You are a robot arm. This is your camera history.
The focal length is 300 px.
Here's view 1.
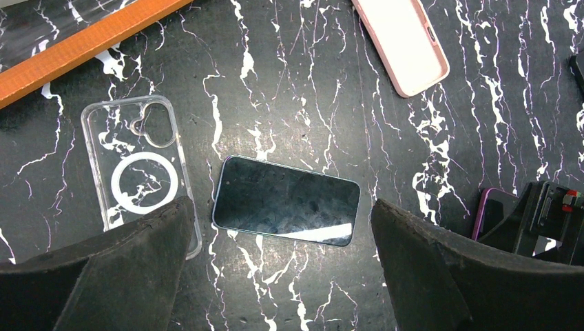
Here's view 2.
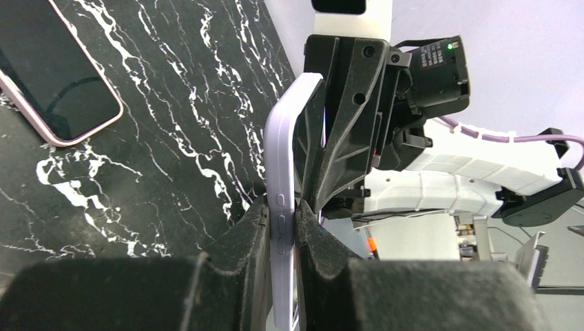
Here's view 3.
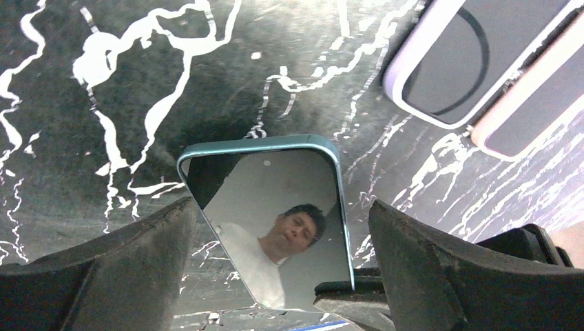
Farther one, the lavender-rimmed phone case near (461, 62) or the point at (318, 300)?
point at (318, 300)
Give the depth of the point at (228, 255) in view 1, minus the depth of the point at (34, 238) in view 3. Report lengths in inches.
5.8
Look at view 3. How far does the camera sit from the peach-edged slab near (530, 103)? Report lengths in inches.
8.0
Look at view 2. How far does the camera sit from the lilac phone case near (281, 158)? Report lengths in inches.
4.7
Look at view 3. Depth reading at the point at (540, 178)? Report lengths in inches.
13.2
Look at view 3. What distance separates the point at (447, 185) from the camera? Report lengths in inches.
10.3
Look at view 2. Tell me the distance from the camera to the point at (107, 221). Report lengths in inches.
10.8
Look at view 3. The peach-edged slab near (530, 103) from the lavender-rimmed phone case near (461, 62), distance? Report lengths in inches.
3.6
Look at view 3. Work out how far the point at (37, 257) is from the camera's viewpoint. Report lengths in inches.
5.8
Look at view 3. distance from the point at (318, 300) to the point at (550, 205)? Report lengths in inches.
17.0
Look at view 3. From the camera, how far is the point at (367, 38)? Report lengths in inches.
5.4
